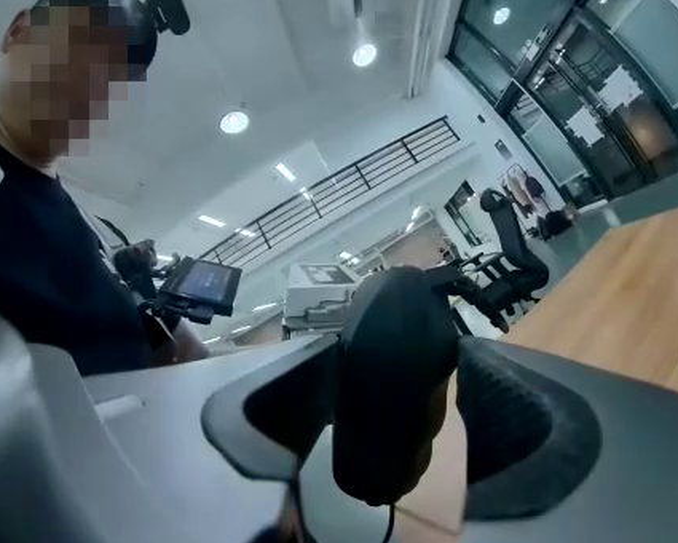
(1) Can you tell how far point x=544, y=15 is from the camera? Report lengths in feet.
Solution: 4.0
(2) Depth estimate for point x=466, y=37, please. Report lengths in feet.
Solution: 8.3
(3) Camera-to-point x=603, y=277 range? Report lengths in feet.
Solution: 1.3
